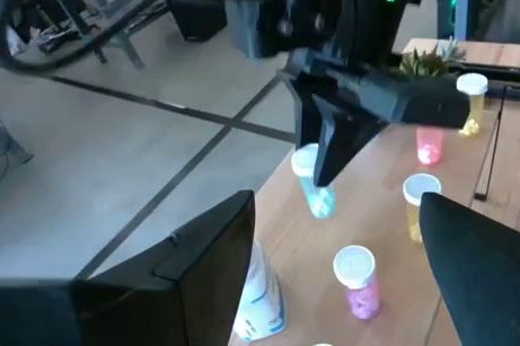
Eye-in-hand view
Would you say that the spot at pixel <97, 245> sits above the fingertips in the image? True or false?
false
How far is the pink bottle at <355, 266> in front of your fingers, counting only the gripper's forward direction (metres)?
around 0.095 metres
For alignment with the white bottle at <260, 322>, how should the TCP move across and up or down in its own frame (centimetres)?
left: 4.6 centimetres and down: 14.5 centimetres
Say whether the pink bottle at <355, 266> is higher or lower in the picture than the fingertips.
lower
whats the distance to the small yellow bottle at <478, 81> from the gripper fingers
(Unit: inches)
around 11.2 inches
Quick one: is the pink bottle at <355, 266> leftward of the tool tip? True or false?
false
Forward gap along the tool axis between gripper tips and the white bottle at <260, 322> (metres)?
around 0.098 metres
